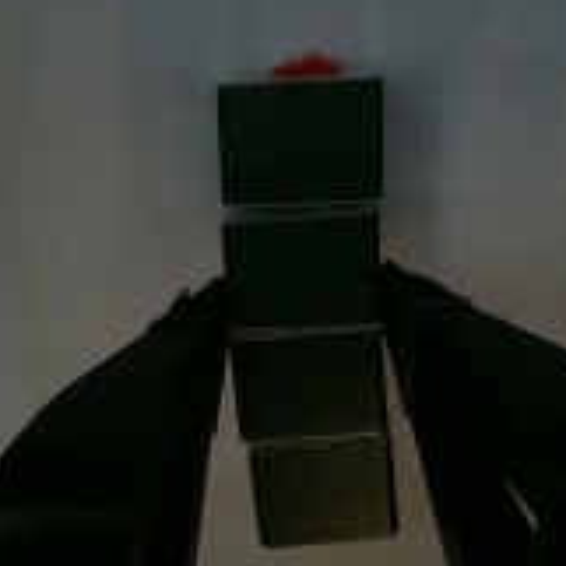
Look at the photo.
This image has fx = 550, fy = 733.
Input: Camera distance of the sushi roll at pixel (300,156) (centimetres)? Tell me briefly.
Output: It's about 12.2 cm away.
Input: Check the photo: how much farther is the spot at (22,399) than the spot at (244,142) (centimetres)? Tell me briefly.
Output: About 4.8 cm.
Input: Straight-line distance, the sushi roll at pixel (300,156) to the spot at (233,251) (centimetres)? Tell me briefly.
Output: That's roughly 2.2 cm.
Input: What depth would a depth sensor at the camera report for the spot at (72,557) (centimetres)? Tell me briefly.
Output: The depth is 7.1 cm.
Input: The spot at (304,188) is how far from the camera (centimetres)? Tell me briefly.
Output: Depth: 12.3 cm.
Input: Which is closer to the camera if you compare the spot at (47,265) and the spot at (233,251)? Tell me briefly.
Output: The spot at (233,251) is closer to the camera.
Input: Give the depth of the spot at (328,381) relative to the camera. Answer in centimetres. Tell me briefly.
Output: Estimated at 13.0 cm.
